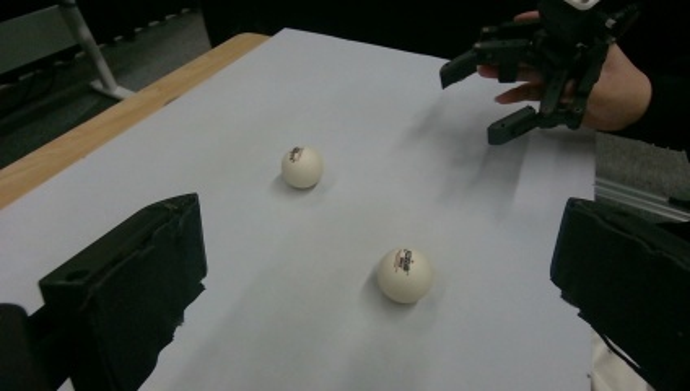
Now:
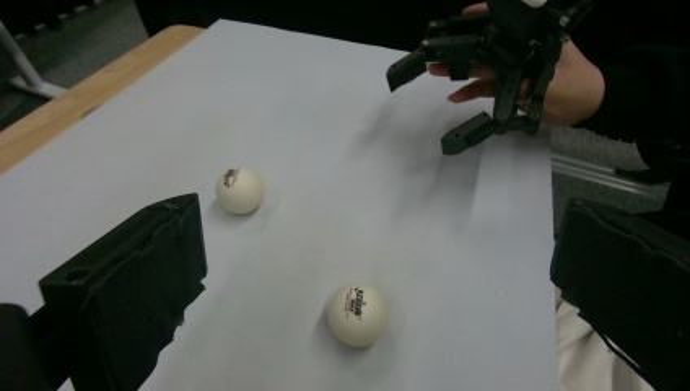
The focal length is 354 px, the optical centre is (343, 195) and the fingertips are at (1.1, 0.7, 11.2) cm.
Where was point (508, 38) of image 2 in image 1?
[556, 41]
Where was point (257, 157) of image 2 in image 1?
[317, 143]
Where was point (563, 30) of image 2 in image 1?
[610, 33]
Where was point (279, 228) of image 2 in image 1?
[334, 203]
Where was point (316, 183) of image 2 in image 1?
[368, 168]
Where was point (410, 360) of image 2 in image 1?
[450, 322]
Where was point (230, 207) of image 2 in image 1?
[293, 181]
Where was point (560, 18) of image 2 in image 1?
[607, 20]
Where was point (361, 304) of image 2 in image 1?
[409, 262]
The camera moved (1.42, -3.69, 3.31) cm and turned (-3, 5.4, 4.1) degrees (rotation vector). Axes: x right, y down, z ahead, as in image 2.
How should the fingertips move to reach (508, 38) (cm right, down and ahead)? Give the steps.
Match in image 1: (556, 41)
Lens distortion: small
Corrected for the turn = (556, 41) rotated by (3, -5.4, -4.1) degrees = (506, 13)
Parallax in y = 13 - 38 = -25 px
Pixels from centre = 13 - 195 = -182 px
Depth = (focal length · move down - pixels from centre · move ahead) / parallax = (354 · (-3.69) - (-182) · 3.31) / (-25) = (-1306.26 - (-602.42)) / (-25) = -703.84 / (-25) = 28.2 cm
Right of the camera ≈ 13.4 cm
Down from the camera ≈ -12.7 cm
Offset = (right, down, depth) - fingertips = (13.4, -12.7, 28.2) - (1.1, 0.7, 11.2) = (12.3, -13.4, 17.0) cm
Would the fingertips close on that exact spot? no
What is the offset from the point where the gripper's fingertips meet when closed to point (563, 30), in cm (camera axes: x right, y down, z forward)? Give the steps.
Match in image 1: (610, 33)
Lens distortion: small
Corrected for the turn = (610, 33) rotated by (3, -5.4, -4.1) degrees = (555, 4)
Parallax in y = 4 - 30 = -26 px
Pixels from centre = 4 - 195 = -191 px
Depth = (focal length · move down - pixels from centre · move ahead) / parallax = (354 · (-3.69) - (-191) · 3.31) / (-26) = (-1306.26 - (-632.21)) / (-26) = -674.05 / (-26) = 25.9 cm
Right of the camera ≈ 16.4 cm
Down from the camera ≈ -12.2 cm
Offset = (right, down, depth) - fingertips = (16.4, -12.2, 25.9) - (1.1, 0.7, 11.2) = (15.3, -12.9, 14.7) cm
Would the fingertips close on that exact spot? no
